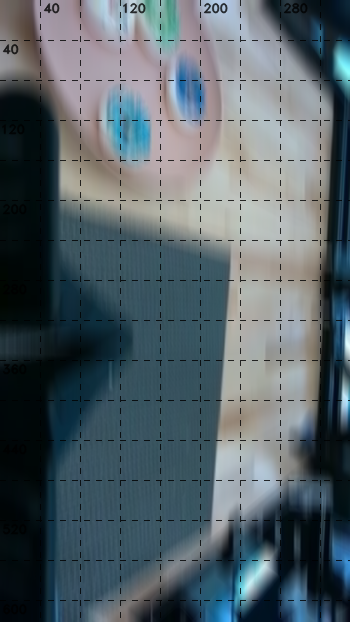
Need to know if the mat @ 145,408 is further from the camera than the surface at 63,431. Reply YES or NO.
YES

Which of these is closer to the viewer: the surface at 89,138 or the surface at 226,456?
the surface at 89,138

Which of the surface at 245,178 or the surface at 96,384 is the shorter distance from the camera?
the surface at 96,384

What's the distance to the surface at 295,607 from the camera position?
80.4 inches

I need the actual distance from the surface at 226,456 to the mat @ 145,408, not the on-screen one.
6.7 inches

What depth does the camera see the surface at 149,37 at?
10.7 inches

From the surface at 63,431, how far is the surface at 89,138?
9.0 inches

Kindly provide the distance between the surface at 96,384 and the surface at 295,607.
112.7 inches

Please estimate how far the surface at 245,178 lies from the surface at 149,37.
7.5 inches

